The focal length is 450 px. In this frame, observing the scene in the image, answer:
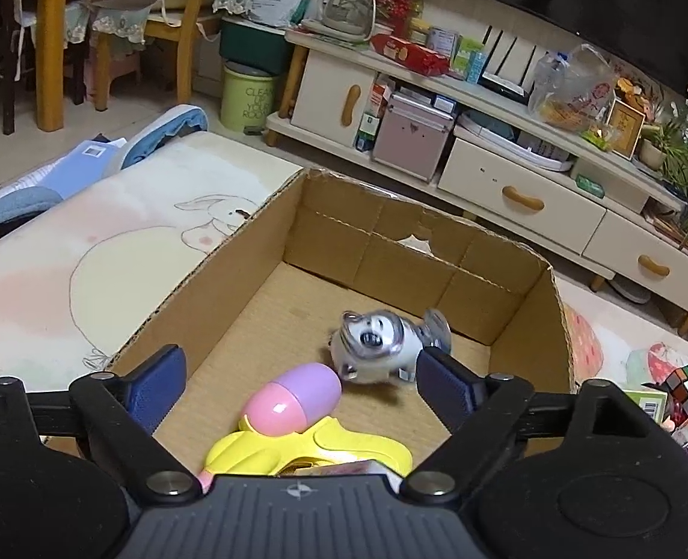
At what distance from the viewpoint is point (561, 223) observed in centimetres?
120.3

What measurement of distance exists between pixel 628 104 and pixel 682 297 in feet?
2.058

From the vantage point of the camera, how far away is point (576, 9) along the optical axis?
1071 millimetres

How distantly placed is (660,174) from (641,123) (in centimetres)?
16.7

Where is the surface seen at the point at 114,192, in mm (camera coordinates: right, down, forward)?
(-223, -84, 394)

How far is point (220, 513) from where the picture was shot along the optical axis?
0.185 ft

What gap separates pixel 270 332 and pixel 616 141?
4.213 ft

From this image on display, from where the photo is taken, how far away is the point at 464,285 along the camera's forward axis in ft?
1.042

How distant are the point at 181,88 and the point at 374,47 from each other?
0.646m

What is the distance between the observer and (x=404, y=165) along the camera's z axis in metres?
1.297

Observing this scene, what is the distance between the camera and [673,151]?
108.6 centimetres

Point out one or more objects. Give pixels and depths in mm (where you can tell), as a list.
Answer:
- yellow toy [328,450]
- open cardboard box [221,277]
- pink-and-purple capsule [292,398]
- silver toy animal [380,344]: 250 mm
- TV cabinet [509,181]: 1206 mm

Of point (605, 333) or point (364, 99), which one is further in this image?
point (364, 99)

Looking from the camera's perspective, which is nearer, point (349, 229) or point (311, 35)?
point (349, 229)

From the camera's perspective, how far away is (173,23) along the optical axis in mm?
1184

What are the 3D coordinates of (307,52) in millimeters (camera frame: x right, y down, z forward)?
(-106, -706, 1279)

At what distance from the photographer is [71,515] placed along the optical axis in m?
0.049

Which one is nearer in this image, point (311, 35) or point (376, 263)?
point (376, 263)
